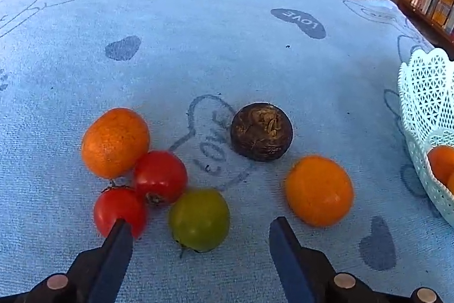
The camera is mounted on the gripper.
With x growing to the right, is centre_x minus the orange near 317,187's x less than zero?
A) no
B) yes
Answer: B) yes
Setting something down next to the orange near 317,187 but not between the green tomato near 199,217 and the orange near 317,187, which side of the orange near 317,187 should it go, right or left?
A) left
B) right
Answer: B) right
